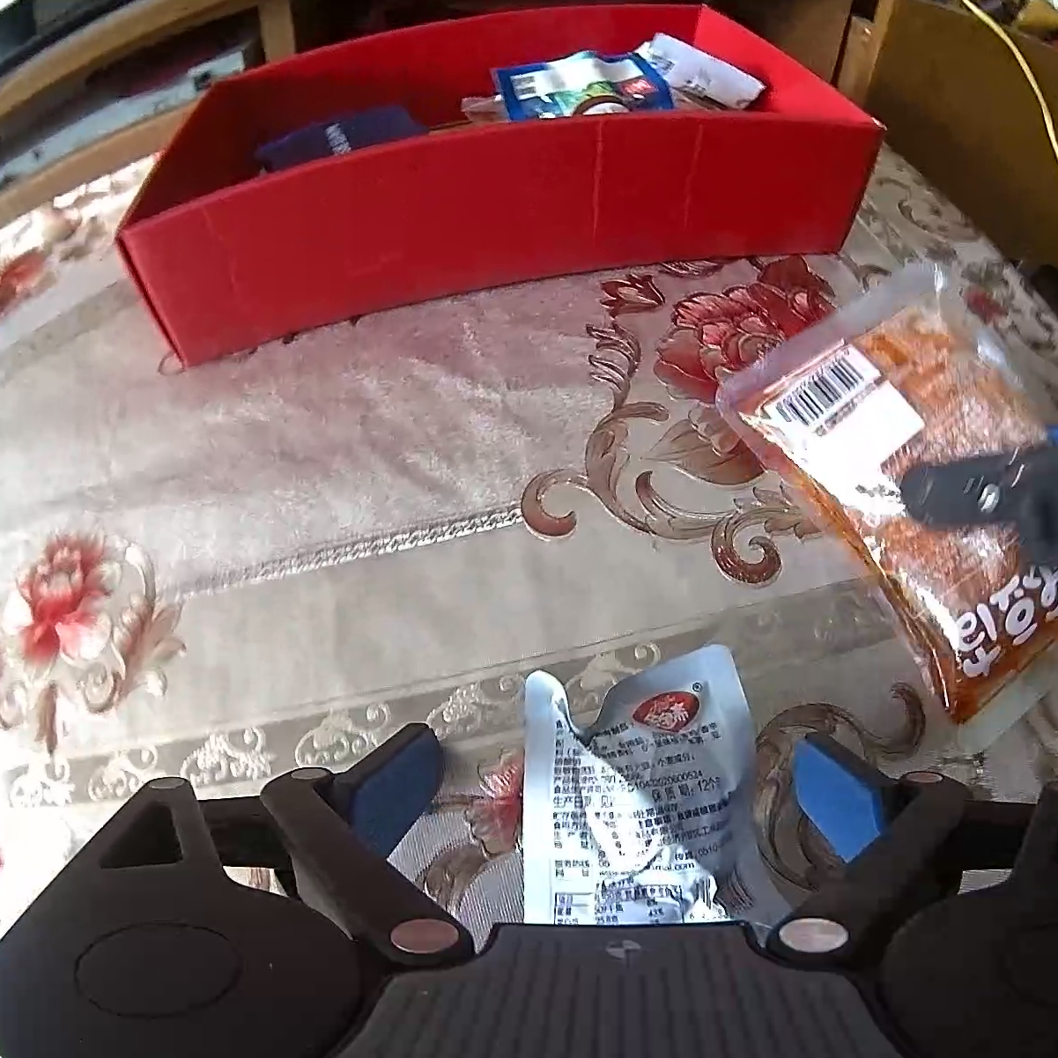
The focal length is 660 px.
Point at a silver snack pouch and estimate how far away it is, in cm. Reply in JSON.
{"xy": [639, 789], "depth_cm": 14.5}
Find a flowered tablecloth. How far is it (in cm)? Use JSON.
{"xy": [317, 490], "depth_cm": 18.5}
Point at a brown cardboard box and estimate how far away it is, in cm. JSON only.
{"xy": [1004, 137], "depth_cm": 37.9}
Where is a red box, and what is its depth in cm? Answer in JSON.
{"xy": [484, 208], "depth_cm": 19.5}
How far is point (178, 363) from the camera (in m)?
0.206
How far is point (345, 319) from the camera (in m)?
0.218
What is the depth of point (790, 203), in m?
0.223
